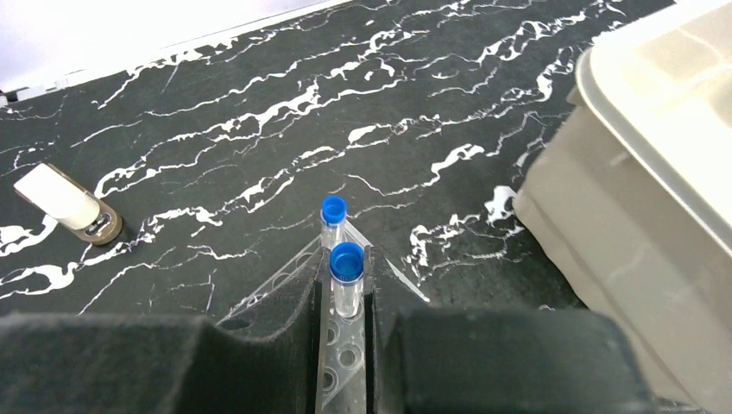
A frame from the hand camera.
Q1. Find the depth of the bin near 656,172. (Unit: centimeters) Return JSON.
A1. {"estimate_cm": 15.3}

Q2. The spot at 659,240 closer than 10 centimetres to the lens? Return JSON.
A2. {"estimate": false}

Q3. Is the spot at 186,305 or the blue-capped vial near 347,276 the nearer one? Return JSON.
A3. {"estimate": "blue-capped vial near 347,276"}

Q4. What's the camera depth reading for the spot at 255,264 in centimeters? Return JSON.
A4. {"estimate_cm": 26.3}

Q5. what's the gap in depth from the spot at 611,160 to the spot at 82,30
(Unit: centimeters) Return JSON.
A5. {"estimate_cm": 15.8}

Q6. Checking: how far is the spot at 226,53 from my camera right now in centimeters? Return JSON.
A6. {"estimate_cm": 33.9}

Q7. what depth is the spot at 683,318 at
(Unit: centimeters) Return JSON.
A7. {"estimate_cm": 18.8}

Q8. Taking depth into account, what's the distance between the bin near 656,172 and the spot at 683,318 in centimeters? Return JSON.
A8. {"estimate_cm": 8.9}

